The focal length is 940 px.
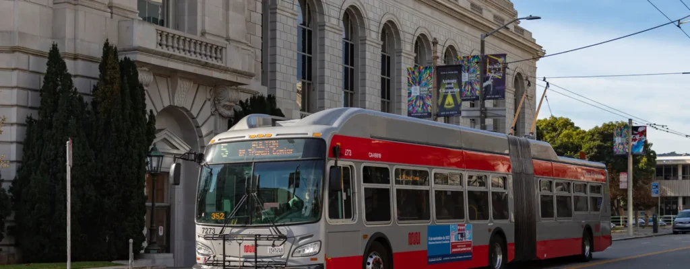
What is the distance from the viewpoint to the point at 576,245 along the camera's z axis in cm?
2609

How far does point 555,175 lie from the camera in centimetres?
2533

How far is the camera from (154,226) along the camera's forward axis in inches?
918

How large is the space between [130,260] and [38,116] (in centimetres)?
424

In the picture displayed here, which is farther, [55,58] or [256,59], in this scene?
[256,59]

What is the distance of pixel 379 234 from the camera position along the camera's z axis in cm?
1694

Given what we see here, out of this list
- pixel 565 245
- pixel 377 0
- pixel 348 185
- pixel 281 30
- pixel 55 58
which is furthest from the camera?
pixel 377 0

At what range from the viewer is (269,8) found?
105 feet

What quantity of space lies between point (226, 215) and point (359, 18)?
76.9ft

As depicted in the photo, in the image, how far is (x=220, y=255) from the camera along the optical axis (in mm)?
15883

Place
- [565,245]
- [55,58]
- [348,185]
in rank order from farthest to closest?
[565,245]
[55,58]
[348,185]

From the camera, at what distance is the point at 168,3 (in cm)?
2698

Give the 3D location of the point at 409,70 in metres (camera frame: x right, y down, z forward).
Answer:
(2.33, -2.33, 33.94)

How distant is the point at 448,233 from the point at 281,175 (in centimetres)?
504

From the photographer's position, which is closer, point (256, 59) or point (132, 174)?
point (132, 174)

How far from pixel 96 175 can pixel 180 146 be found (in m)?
5.15

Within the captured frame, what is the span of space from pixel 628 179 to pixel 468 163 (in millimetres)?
34166

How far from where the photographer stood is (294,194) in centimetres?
1543

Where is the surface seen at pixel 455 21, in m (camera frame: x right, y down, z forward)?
(5.51, -5.61, 46.53)

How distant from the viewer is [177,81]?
25484 mm

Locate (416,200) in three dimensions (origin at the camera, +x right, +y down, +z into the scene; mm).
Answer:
(1379, 1274, 18156)

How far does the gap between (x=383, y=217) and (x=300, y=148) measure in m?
2.40

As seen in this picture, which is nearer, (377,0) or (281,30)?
(281,30)
